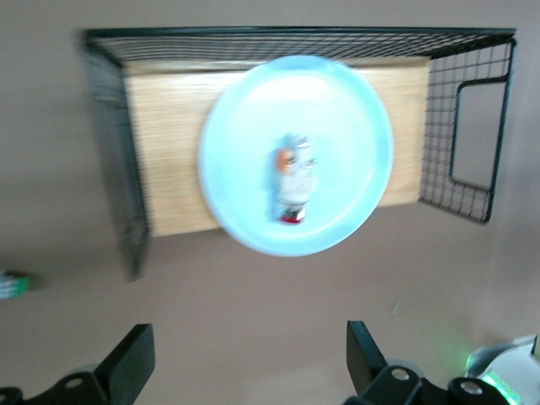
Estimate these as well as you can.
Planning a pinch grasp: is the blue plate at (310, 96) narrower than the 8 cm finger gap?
no

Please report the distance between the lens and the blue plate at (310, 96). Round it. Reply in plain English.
The distance between the lens and the blue plate at (310, 96) is 30 cm.

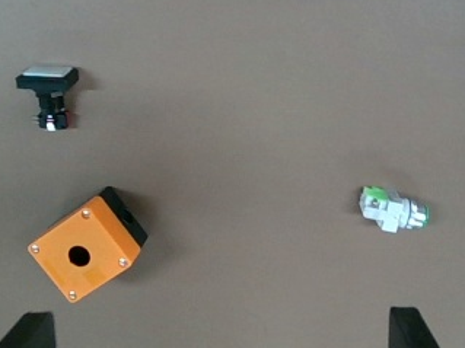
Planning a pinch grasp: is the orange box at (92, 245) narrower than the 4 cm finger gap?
no

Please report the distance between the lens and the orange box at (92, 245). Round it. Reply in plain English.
The distance between the lens and the orange box at (92, 245) is 53 cm.

